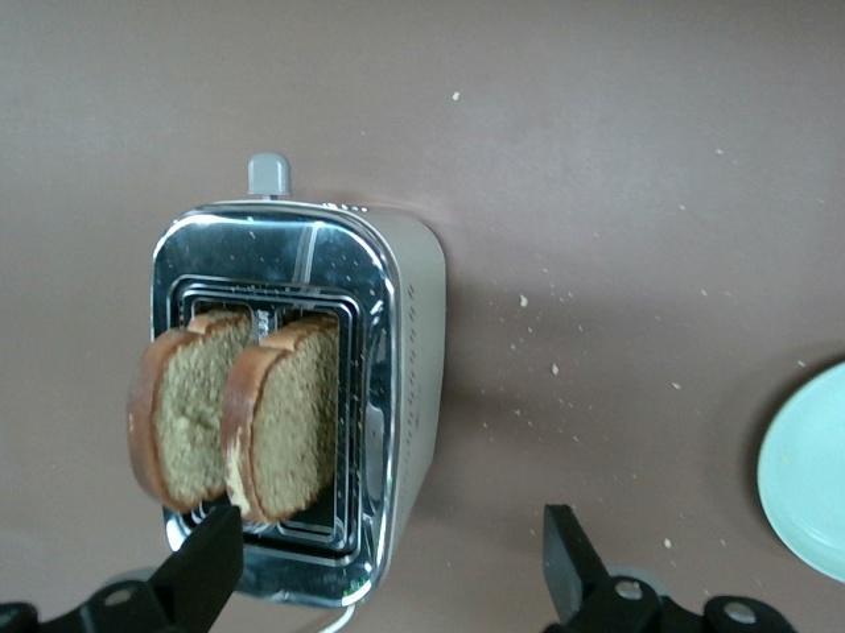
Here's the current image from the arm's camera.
Taken left-right from the claw, the slice at (280, 401) is located 7 centimetres left.
For the arm to point straight at the slice at (280, 401), its up/down shift in the gripper's own frame is 1 centimetre up.
Measured against the claw, the white plate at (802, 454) lies right.
The distance between the lens and the slice at (280, 401) is 27 centimetres.
Counting only the direction the gripper points, the white plate is ahead of the jaw tips by 24 centimetres.
